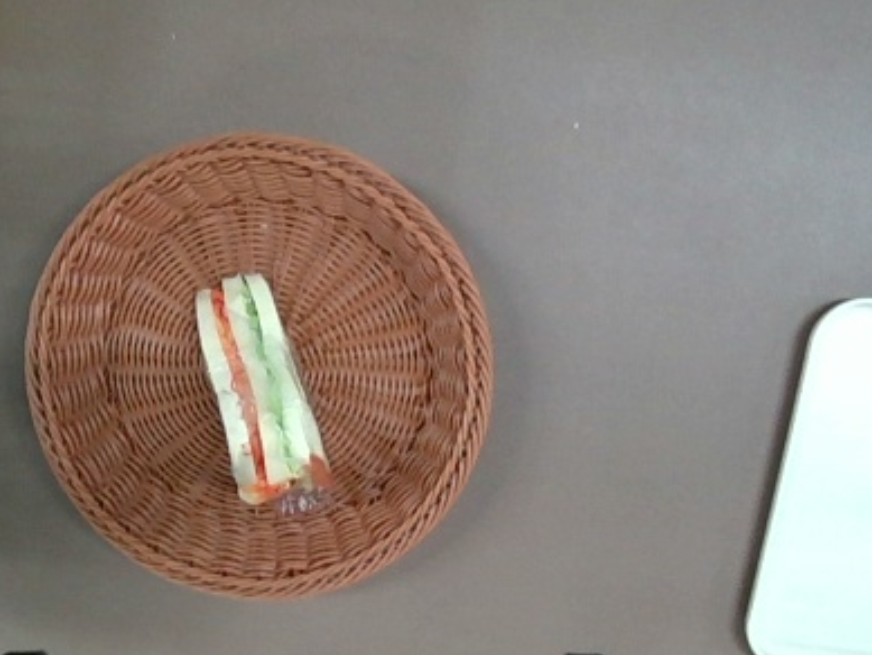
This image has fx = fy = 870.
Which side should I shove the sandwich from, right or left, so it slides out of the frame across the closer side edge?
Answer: right
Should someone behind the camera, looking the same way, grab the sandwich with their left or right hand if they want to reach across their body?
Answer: right
